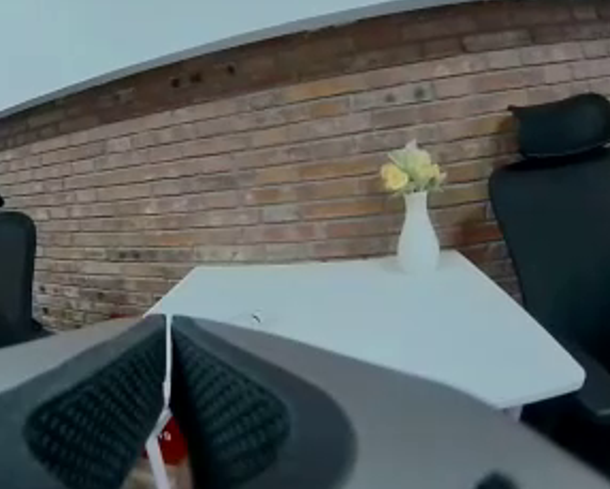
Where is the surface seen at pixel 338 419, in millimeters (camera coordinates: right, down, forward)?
(9, 36, 70)

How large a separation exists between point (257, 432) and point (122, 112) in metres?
1.169

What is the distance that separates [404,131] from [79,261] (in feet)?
4.163

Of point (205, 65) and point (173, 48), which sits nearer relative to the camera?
point (173, 48)

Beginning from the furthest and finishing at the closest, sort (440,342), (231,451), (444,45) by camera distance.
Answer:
(444,45) > (440,342) > (231,451)

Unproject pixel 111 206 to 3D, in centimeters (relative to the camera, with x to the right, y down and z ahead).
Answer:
(-69.6, -11.8, 104.1)

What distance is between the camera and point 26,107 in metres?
0.855

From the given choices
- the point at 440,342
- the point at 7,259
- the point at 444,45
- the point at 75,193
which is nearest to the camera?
the point at 440,342

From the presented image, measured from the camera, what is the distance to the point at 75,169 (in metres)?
1.007

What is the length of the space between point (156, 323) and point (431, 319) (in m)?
0.675

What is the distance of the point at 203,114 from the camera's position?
0.940 meters

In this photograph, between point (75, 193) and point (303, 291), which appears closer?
point (303, 291)

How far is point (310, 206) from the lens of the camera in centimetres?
101.3

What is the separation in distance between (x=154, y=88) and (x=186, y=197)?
399mm

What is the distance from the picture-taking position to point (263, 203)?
1.016 meters

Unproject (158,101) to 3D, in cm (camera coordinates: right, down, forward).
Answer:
(-46.6, -47.4, 92.8)

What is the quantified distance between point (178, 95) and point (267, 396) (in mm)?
1064

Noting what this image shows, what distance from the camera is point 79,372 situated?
6.6 centimetres

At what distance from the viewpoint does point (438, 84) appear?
91.0 cm

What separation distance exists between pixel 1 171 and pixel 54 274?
581mm

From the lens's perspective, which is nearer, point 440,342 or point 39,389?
point 39,389

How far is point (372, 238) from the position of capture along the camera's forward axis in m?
1.034

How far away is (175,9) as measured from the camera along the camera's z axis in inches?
28.19
